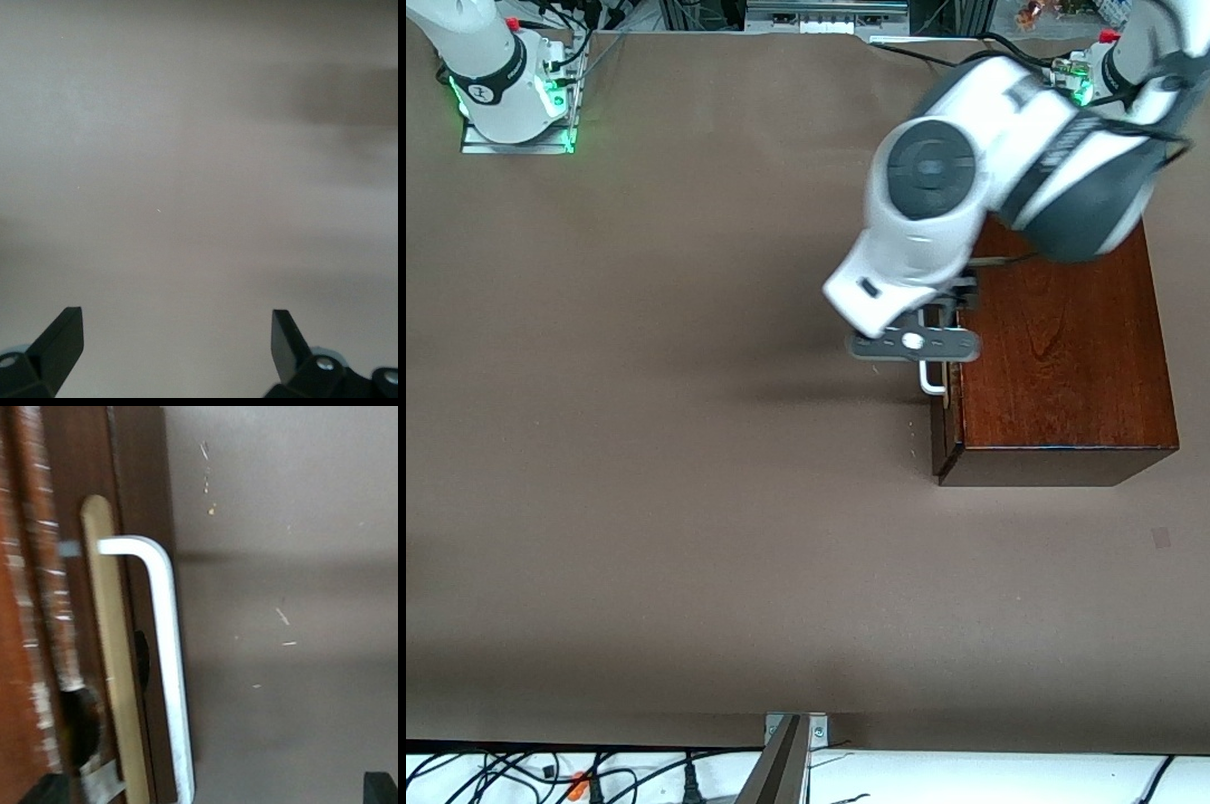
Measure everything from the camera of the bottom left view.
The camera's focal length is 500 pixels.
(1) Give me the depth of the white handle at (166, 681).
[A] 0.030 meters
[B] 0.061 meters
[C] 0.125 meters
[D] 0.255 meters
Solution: D
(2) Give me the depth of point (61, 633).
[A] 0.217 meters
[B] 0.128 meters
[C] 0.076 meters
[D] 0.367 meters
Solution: A
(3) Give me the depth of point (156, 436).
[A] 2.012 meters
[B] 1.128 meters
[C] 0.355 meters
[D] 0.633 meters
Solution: C
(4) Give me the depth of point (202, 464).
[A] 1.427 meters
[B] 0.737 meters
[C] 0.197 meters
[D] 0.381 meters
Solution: D
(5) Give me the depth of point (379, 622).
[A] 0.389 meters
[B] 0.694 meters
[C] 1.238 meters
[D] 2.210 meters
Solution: A
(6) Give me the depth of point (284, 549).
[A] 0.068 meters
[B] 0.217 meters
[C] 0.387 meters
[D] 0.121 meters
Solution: C
